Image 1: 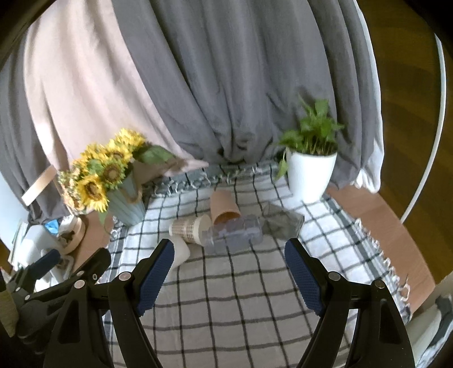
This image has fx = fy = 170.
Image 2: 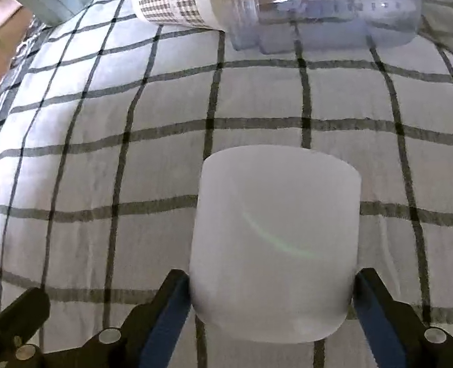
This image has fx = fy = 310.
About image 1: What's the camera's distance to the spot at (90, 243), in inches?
17.7
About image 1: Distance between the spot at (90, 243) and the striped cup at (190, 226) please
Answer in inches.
16.4
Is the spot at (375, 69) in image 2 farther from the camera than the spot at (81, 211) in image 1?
No
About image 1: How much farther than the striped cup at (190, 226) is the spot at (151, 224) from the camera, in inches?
4.2
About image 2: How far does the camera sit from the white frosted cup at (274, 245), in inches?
3.7
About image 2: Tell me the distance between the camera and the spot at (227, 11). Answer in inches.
7.0
